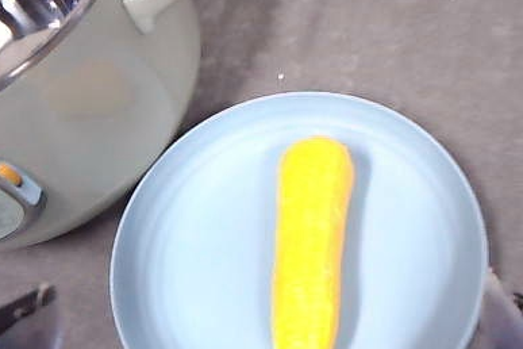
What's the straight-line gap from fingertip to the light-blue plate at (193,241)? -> 22.8 cm
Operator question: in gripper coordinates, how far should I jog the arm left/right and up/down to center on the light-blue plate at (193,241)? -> 4.7 cm left / 8.8 cm down
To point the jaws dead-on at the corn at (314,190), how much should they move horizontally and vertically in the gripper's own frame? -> 2.1 cm right / 4.5 cm down
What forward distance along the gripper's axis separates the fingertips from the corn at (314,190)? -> 18.0 cm
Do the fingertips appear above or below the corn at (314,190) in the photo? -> below
